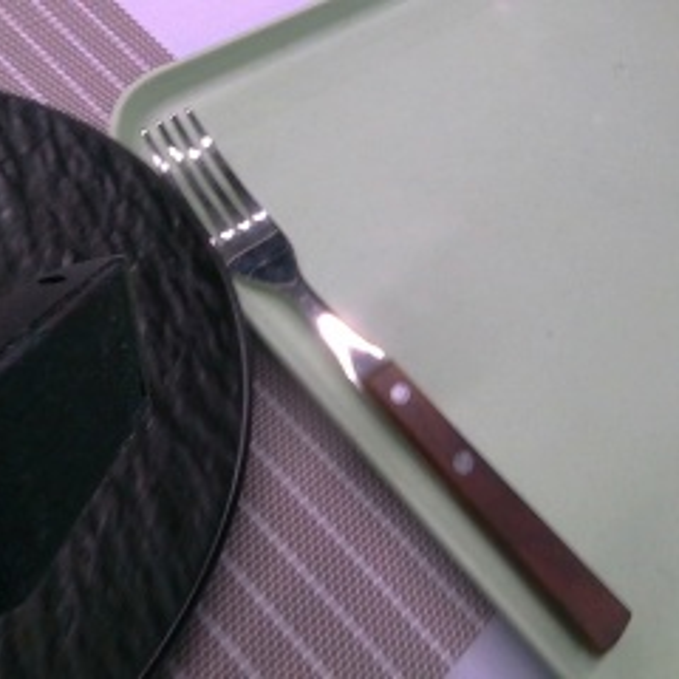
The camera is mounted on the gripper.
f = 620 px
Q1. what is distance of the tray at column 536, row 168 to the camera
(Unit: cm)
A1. 23.9 cm

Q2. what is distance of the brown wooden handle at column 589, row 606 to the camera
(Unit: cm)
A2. 16.4 cm

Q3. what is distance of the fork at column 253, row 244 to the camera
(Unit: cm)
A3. 20.0 cm

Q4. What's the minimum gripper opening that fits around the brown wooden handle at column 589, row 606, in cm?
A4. 1.3 cm

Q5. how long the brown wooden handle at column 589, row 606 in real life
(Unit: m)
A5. 0.098 m

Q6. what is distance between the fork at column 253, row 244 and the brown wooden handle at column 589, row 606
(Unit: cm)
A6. 14.6 cm

